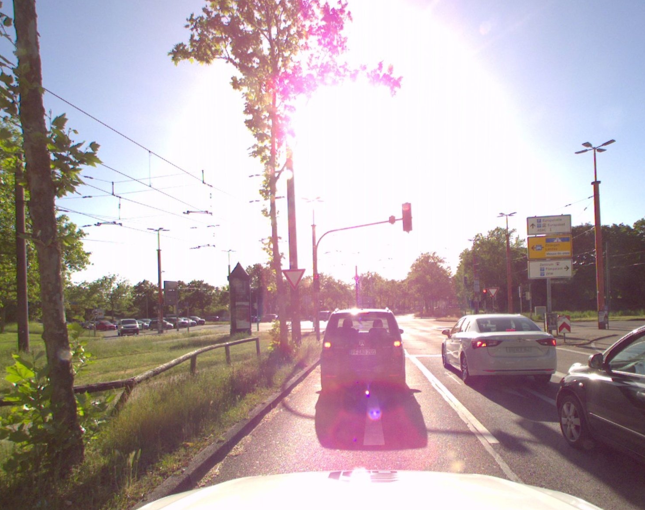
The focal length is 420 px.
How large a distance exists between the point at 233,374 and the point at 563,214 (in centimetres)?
1969

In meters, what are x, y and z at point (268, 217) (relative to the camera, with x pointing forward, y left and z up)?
(13.12, 1.56, 1.05)

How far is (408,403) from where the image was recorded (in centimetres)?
666

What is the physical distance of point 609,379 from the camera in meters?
3.73

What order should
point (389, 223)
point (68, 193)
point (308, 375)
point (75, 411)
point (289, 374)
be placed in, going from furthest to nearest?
point (389, 223), point (308, 375), point (289, 374), point (68, 193), point (75, 411)

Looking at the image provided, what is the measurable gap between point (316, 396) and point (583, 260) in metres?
68.2

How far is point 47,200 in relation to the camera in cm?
392

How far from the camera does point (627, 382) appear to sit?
3.44 meters

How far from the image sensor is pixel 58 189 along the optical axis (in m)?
4.10

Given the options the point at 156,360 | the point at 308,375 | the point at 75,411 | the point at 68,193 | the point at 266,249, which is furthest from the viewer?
the point at 156,360

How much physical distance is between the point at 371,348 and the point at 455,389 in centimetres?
181

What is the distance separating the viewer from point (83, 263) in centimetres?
3156

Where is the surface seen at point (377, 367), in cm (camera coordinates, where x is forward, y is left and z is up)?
(777, -106, -212)

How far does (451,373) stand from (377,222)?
886cm

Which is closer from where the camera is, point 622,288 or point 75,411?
point 75,411

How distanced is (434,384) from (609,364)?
4774 millimetres

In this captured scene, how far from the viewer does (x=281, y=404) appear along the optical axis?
6.98m

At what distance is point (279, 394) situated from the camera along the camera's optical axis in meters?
7.23

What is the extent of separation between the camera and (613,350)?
3916 mm

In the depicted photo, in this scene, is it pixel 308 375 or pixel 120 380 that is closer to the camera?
pixel 120 380

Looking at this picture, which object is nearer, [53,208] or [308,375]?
[53,208]

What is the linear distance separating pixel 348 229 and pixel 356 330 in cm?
899

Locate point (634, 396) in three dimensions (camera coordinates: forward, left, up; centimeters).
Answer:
(335, -273, -121)
